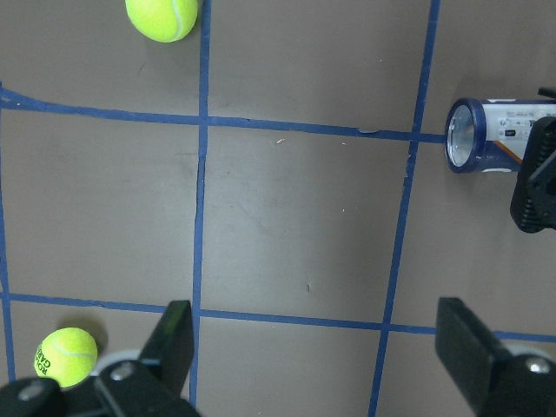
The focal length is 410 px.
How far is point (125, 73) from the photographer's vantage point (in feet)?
1.456

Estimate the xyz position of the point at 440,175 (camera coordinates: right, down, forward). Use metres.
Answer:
(0.179, -0.036, 0.468)

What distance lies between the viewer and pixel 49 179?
0.471m

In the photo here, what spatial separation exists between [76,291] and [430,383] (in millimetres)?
467

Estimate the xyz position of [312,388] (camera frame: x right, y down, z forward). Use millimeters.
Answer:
(36, 239, 534)

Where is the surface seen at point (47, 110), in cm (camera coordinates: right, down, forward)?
(-26.6, -10.8, 45.3)

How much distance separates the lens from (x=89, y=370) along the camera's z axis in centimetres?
48.5

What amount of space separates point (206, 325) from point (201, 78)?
0.299 metres

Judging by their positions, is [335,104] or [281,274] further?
[281,274]

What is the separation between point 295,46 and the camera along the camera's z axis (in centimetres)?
43.6

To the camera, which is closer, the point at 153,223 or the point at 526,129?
the point at 526,129

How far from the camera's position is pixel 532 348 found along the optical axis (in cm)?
51.8

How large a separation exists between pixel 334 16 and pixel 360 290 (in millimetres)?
315

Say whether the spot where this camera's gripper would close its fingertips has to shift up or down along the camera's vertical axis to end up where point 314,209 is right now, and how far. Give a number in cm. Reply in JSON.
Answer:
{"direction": "up", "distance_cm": 3.5}

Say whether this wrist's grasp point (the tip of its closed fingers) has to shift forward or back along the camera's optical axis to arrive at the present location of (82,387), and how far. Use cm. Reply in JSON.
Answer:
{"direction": "back", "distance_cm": 5.7}

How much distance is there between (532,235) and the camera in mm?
483

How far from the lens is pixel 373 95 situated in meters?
0.448

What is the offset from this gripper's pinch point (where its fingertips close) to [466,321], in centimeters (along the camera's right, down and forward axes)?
(4.4, -0.4, -3.6)

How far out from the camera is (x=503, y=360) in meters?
0.106

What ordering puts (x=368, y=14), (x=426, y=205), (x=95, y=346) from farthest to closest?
1. (x=95, y=346)
2. (x=426, y=205)
3. (x=368, y=14)

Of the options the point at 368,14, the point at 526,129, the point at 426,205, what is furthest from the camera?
the point at 426,205

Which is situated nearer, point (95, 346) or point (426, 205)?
point (426, 205)

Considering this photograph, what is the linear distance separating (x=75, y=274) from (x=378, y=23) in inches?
18.02

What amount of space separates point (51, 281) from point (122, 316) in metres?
0.095

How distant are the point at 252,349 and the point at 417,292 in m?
0.220

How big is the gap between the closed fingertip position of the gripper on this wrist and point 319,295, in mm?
353

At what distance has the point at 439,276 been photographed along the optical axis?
496mm
